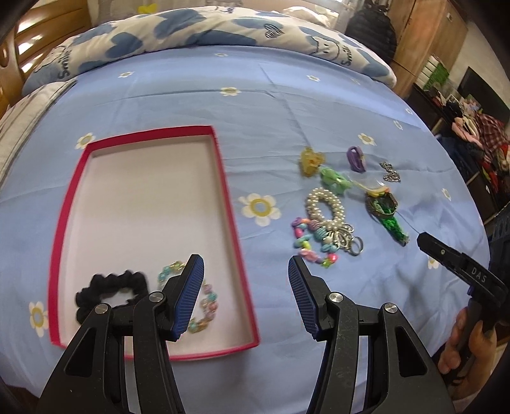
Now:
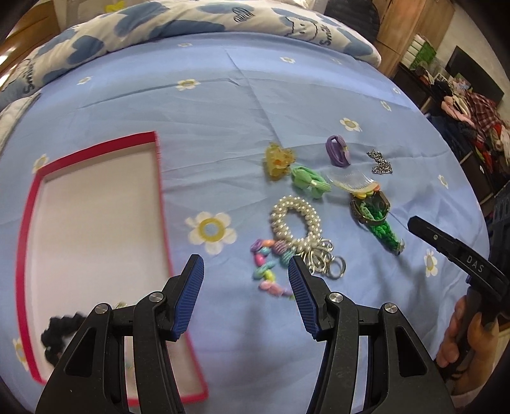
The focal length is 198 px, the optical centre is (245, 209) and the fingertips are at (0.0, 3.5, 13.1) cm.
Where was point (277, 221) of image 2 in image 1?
[312, 205]
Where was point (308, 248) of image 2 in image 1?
[335, 227]
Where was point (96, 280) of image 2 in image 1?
[152, 241]
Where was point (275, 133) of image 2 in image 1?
[307, 141]
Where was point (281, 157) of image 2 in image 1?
[314, 158]
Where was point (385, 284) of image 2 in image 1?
[394, 267]
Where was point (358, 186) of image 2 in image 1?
[372, 187]
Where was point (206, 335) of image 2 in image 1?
[256, 291]
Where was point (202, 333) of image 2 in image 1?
[252, 289]
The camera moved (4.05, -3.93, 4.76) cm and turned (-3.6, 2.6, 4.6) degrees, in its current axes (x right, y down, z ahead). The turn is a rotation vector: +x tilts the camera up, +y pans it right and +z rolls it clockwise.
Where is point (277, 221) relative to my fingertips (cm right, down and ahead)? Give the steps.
Match in image 1: (312, 205)
Lens distortion: small
Without the rotation = (312, 205) rotated by (3.6, -2.6, -4.6) degrees = (301, 188)
Parallax in y = 188 − 221 = -33 px
Pixels from centre = 188 − 209 = -21 px
Depth = (focal length × move down − pixels from centre × move ahead) ÷ parallax = (198 × (-3.93) − (-21) × 4.76) ÷ (-33) = (-778.14 − (-99.96)) ÷ (-33) = -678.18 ÷ (-33) = 20.6 cm
Right of the camera = (x − centre x) × depth ÷ focal length = (277 − 245) × 20.6 ÷ 198 = 3.3 cm
Down from the camera = (y − centre y) × depth ÷ focal length = (221 − 209) × 20.6 ÷ 198 = 1.2 cm
Offset = (right, down, depth) − fingertips = (3.3, 1.2, 20.6) − (0.0, 3.5, 13.1) = (3.3, -2.3, 7.5) cm
Between the fingers? no
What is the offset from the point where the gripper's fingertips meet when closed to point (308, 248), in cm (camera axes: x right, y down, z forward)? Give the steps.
Match in image 1: (335, 227)
Lens distortion: small
Without the rotation = (335, 227) rotated by (3.6, -2.6, -4.6) degrees = (325, 208)
Parallax in y = 208 − 248 = -40 px
Pixels from centre = 208 − 209 = -1 px
Depth = (focal length × move down − pixels from centre × move ahead) ÷ parallax = (198 × (-3.93) − (-1) × 4.76) ÷ (-40) = (-778.14 − (-4.76)) ÷ (-40) = -773.38 ÷ (-40) = 19.3 cm
Right of the camera ≈ 6.5 cm
Down from the camera ≈ 4.0 cm
Offset = (right, down, depth) − fingertips = (6.5, 4.0, 19.3) − (0.0, 3.5, 13.1) = (6.5, 0.5, 6.2) cm
Between the fingers? no
